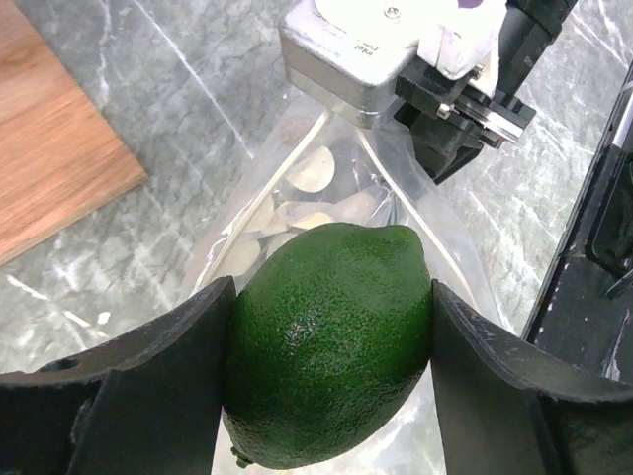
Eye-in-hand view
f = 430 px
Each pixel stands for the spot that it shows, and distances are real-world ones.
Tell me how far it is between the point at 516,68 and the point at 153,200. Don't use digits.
Twenty-four centimetres.
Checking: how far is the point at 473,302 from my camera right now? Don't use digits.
Thirty-one centimetres.
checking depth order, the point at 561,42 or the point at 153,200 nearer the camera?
The point at 153,200.
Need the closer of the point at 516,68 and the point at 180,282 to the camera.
The point at 516,68.
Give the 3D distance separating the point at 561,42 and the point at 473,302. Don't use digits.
Twenty-eight centimetres.
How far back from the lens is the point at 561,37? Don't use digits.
Forty centimetres.
